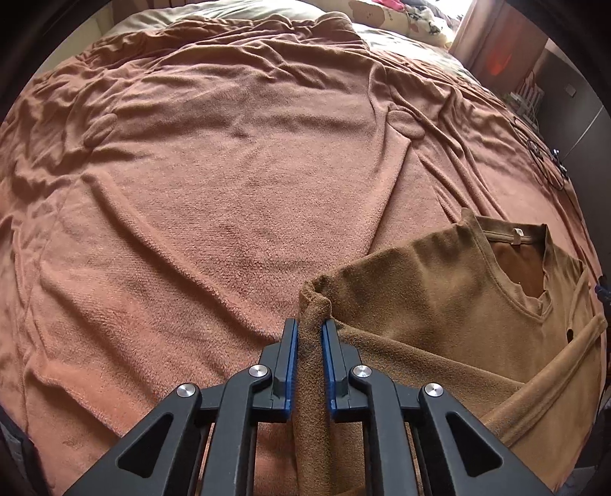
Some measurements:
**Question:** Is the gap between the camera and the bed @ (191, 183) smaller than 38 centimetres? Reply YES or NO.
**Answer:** YES

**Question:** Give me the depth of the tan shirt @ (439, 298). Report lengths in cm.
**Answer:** roughly 13.9 centimetres

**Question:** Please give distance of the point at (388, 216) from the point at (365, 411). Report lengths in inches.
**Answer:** roughly 5.9 inches

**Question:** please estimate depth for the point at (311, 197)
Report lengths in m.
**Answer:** roughly 0.175 metres

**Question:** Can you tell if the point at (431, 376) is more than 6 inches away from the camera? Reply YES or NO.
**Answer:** NO

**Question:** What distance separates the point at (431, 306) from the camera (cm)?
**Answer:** roughly 13.5 centimetres

